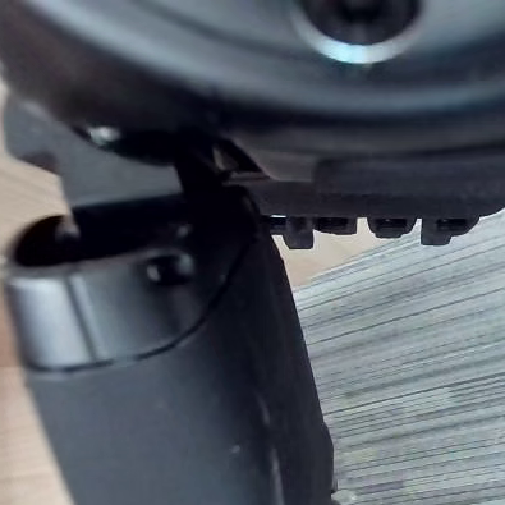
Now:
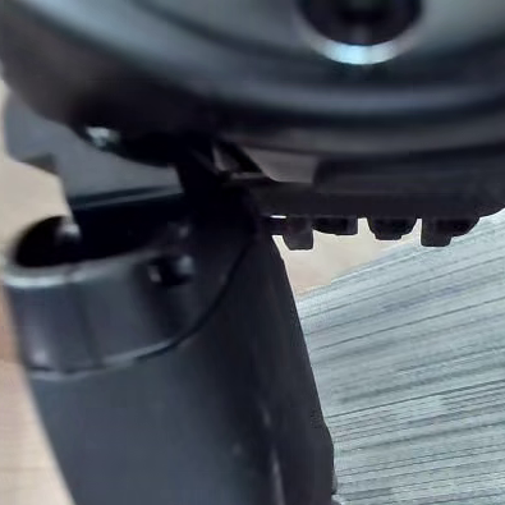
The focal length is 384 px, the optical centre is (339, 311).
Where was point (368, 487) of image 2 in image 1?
[379, 481]
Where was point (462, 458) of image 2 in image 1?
[473, 450]
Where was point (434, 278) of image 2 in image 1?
[440, 266]
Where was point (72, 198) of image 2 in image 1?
on the gripper
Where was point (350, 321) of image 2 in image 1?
[354, 313]
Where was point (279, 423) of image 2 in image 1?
on the gripper
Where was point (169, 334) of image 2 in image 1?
on the gripper
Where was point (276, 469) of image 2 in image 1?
on the gripper
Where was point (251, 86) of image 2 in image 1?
on the gripper
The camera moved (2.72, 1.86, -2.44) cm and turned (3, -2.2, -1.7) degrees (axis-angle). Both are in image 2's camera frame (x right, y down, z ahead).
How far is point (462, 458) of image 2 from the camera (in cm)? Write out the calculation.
In image 1: (473, 450)
Lens distortion: small
Corrected for the turn = (473, 450) rotated by (-3, 2.2, 1.7) degrees = (488, 480)
Parallax in x = 488 − 462 = 26 px
Pixels from centre = 488 − 339 = 149 px
Depth = (focal length × move right − pixels from centre × move ahead) / parallax = (384 × 2.72 − 149 × (-2.44)) / 26 = (1044.48 − (-363.56)) / 26 = 1408.04 / 26 = 54.2 cm
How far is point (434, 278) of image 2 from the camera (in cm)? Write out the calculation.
In image 1: (440, 266)
Lens distortion: small
Corrected for the turn = (440, 266) rotated by (-3, 2.2, 1.7) degrees = (456, 289)
Parallax in x = 456 − 434 = 22 px
Pixels from centre = 456 − 339 = 117 px
Depth = (focal length × move right − pixels from centre × move ahead) / parallax = (384 × 2.72 − 117 × (-2.44)) / 22 = (1044.48 − (-285.48)) / 22 = 1329.96 / 22 = 60.5 cm
